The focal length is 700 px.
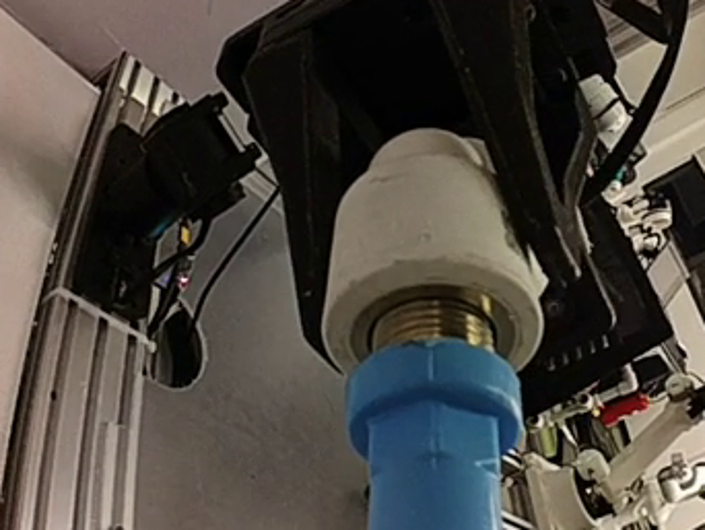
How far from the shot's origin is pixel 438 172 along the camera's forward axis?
0.122 m

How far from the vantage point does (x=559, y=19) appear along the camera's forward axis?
17.1 centimetres

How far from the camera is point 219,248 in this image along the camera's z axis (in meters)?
0.715

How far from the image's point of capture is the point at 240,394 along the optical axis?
0.637m

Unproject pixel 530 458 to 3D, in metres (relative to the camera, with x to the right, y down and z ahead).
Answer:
(0.270, 0.303, 1.036)

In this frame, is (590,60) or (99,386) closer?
(590,60)

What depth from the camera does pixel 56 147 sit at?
0.586 metres

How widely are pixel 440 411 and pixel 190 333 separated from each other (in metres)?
0.548

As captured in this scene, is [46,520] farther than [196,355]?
No

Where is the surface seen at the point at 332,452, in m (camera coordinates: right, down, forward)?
(-0.023, 0.193, 0.709)

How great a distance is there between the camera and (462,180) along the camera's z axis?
12.1cm

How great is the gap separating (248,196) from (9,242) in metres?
0.341

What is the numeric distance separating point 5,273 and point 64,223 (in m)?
0.086

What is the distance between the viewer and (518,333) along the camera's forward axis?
0.113 m

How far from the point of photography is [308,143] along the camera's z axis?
0.491 ft

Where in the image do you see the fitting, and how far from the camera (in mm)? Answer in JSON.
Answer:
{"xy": [431, 244], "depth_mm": 109}

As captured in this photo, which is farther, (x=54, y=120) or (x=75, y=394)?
(x=54, y=120)

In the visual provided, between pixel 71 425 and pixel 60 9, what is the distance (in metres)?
0.407
